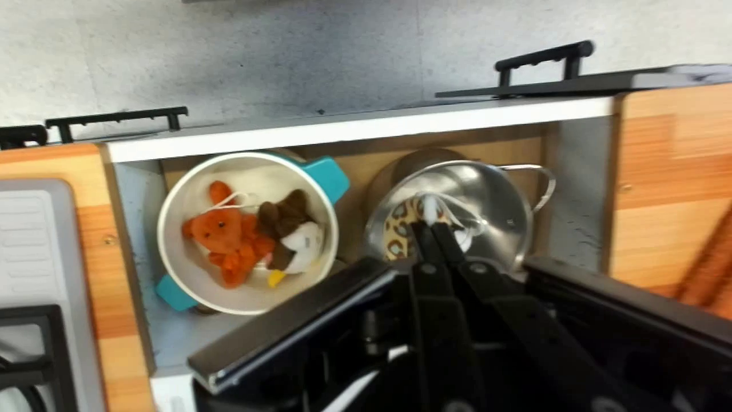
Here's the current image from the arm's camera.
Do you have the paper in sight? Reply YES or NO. NO.
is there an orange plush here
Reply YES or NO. YES.
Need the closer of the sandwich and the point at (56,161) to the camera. I don't see a sandwich.
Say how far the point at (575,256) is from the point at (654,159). 93 millimeters.
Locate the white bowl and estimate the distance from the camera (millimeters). (335,235), 310 millimeters
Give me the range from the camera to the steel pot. 319 millimeters.
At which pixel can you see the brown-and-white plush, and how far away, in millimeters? (303,245), 326 millimeters
